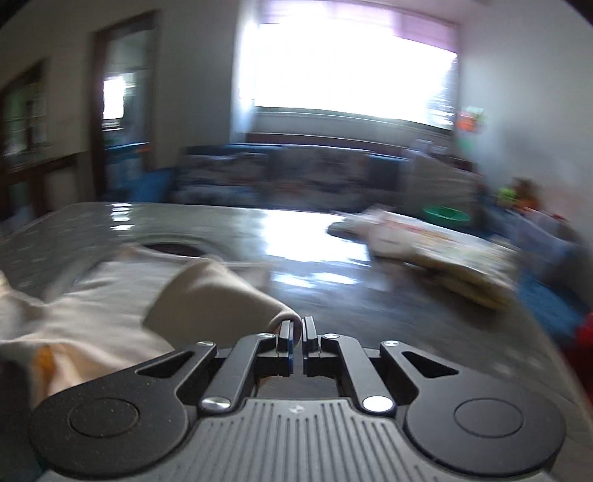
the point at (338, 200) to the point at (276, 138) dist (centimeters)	85.0
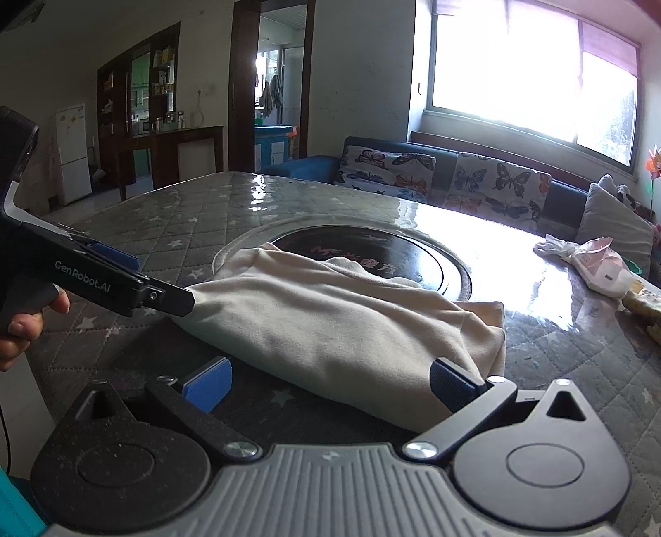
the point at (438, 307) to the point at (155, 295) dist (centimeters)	22.1
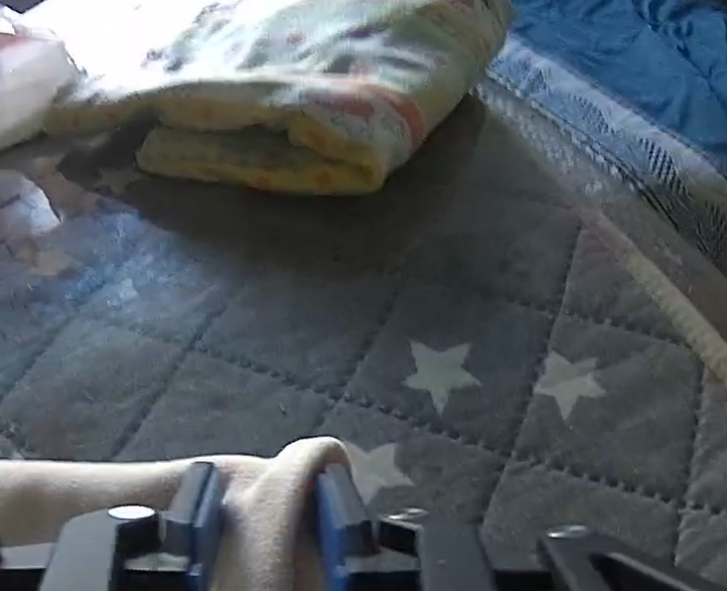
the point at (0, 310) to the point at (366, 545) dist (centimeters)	20.8
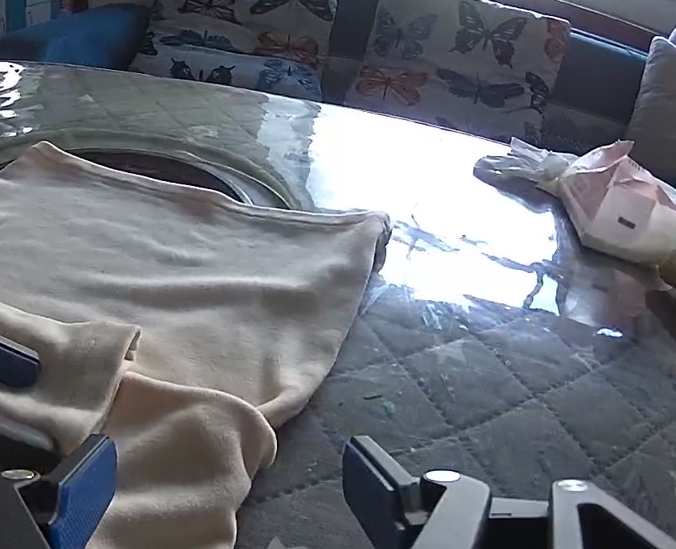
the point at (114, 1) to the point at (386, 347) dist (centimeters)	223.4
